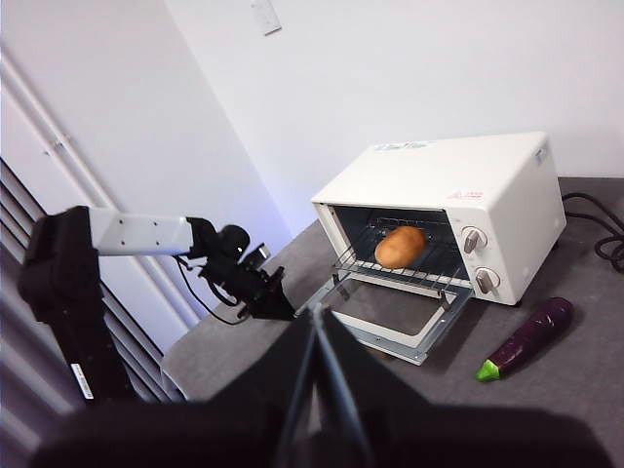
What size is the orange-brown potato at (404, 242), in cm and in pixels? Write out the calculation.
Actual size ≈ 8.5 cm
Edges: (381, 265), (418, 229)
Size in pixels = √((418 − 381)² + (265 − 229)²) = 52 px
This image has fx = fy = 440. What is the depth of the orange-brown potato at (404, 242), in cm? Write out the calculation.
Depth = focal length × actual size / size in pixels = 440 × 8.5 / 52 = 71.9 cm
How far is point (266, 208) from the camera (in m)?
1.85
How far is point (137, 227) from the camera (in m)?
0.64
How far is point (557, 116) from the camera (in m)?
0.85
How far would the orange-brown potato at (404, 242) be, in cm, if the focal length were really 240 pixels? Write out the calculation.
Depth = focal length × actual size / size in pixels = 240 × 8.5 / 52 = 39.2 cm
